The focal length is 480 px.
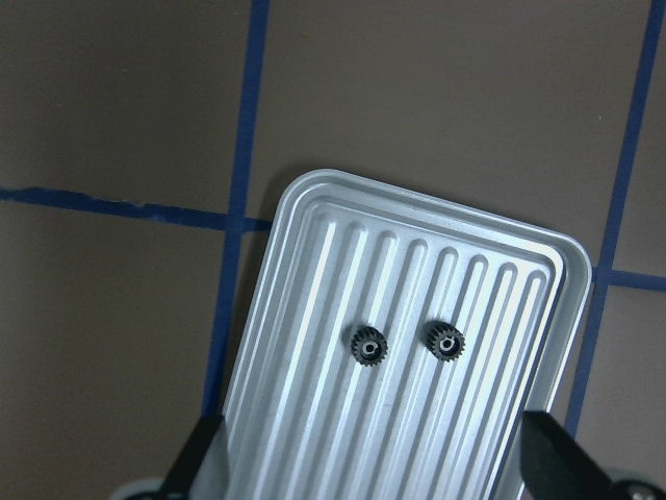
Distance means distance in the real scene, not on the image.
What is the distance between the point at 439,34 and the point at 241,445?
0.28 m

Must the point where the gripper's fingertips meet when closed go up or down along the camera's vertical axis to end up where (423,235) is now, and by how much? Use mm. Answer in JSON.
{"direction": "up", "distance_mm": 66}

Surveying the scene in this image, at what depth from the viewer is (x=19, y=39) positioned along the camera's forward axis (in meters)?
0.26

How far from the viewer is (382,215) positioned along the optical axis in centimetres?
29.5

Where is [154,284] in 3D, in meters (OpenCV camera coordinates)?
(-0.107, 0.021, 0.287)

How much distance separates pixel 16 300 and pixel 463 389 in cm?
27.8

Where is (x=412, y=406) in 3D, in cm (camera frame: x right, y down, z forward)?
(5.0, 10.1, 31.3)

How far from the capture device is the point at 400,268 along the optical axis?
0.986 ft

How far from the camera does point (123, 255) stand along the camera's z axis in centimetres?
28.2

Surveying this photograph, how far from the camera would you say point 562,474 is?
0.389ft

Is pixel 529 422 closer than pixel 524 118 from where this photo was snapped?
Yes

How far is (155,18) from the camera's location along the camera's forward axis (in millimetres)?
268

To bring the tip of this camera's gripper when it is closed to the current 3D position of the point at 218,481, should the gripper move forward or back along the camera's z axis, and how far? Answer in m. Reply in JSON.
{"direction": "back", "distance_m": 0.025}

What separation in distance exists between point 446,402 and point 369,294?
0.09 m

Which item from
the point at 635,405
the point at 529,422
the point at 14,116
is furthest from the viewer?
the point at 635,405

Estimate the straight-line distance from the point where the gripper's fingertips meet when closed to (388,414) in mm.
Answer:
160

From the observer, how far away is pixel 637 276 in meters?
0.32

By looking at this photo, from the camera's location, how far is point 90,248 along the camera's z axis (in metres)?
0.28

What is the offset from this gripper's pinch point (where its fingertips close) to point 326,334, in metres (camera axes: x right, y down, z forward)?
(-0.017, -0.005, 0.140)

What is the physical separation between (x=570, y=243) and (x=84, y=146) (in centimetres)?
29.4

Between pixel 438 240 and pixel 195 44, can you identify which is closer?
pixel 195 44

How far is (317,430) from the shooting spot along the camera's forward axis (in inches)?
12.09

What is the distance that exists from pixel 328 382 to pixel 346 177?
0.13 m

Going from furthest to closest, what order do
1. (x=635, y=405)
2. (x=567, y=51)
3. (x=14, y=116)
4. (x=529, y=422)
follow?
(x=635, y=405), (x=567, y=51), (x=14, y=116), (x=529, y=422)

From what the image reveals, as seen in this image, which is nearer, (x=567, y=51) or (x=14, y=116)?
(x=14, y=116)

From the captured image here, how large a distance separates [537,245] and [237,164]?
0.19m

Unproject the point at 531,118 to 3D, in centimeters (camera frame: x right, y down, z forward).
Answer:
(12.1, -8.1, 29.8)
